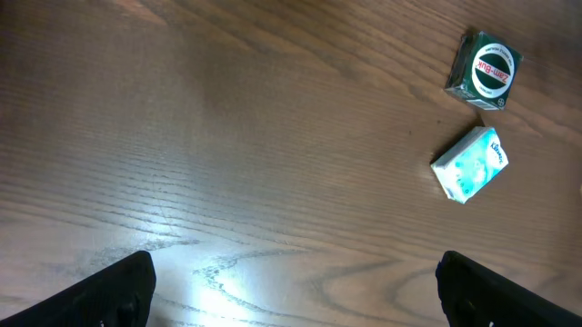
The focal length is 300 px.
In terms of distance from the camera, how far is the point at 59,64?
22.9 centimetres

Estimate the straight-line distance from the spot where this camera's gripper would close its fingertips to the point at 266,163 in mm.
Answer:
194

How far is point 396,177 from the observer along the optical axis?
32.6 centimetres

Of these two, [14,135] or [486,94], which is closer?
[14,135]

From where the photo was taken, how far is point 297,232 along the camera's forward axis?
0.304 metres

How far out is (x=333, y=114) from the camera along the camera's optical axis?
0.296 meters

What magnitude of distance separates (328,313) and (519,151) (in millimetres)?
310

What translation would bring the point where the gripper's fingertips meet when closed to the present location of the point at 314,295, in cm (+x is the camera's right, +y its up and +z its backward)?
(2.4, -10.9, -22.4)

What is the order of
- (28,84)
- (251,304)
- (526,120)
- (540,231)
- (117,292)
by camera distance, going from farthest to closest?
(540,231) > (526,120) > (251,304) > (28,84) > (117,292)

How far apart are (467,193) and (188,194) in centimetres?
29.1

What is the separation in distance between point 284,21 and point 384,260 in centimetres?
27.5

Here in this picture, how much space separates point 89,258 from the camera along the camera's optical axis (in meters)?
0.254

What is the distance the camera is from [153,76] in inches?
9.76

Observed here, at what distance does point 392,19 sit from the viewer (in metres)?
0.298

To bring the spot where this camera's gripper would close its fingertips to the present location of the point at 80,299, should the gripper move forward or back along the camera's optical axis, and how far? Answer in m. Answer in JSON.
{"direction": "back", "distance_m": 0.027}

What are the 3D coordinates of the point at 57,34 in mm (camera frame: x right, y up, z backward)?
(-182, 100, -226)

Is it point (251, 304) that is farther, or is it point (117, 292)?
point (251, 304)

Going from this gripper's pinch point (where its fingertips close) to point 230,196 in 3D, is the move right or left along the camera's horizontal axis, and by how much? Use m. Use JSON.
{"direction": "left", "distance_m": 0.058}

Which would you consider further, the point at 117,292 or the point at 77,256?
the point at 77,256

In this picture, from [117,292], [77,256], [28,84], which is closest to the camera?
[117,292]

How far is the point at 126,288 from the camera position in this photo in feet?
0.274

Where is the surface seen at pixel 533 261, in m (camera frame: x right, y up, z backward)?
(0.333, -0.134, -0.404)

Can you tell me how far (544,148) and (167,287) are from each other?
0.477m

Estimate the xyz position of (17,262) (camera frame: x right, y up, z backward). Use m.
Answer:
(-0.226, -0.081, -0.241)

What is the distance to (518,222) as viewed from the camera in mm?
387

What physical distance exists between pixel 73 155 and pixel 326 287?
0.891 ft

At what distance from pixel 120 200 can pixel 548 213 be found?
521 millimetres
